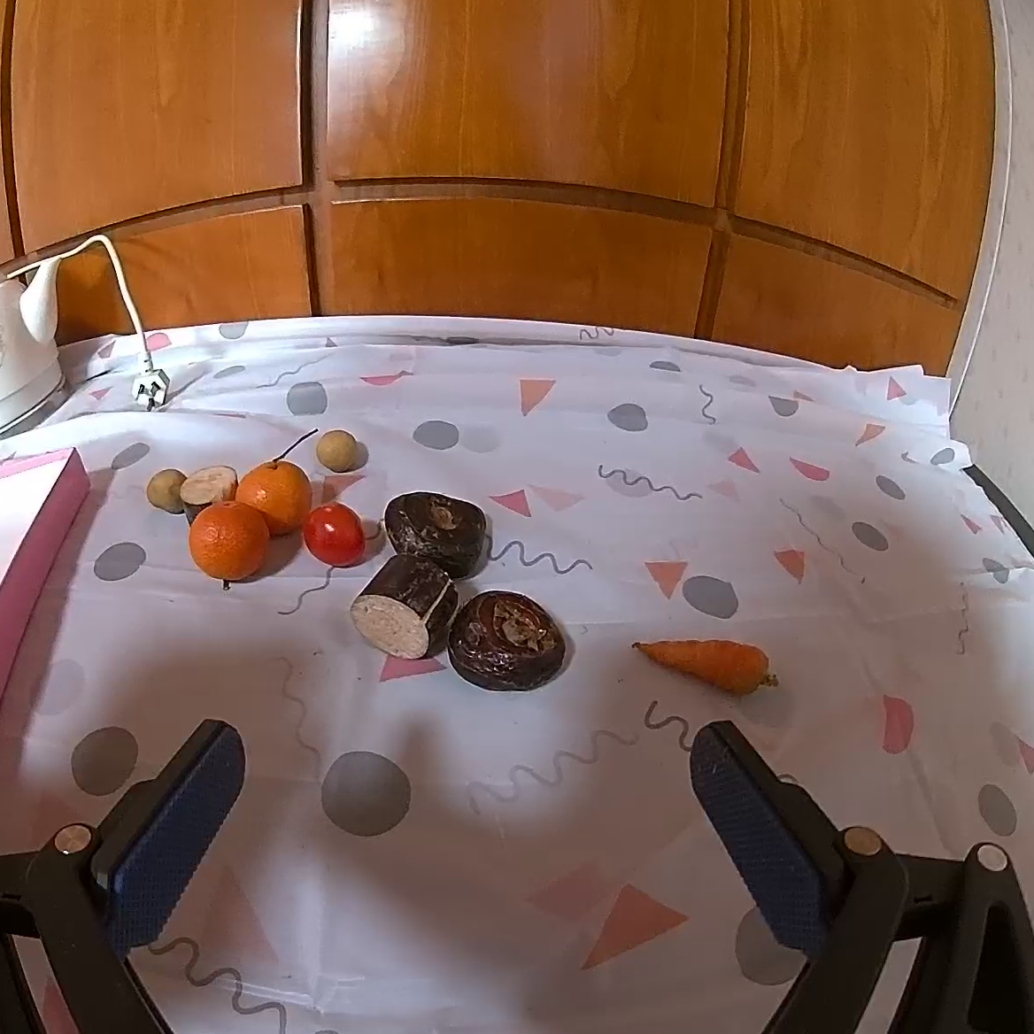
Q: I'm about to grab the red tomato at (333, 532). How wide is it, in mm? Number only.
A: 28
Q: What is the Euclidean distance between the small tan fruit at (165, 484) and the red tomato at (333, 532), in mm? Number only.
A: 112
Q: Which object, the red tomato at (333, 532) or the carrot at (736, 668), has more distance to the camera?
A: red tomato
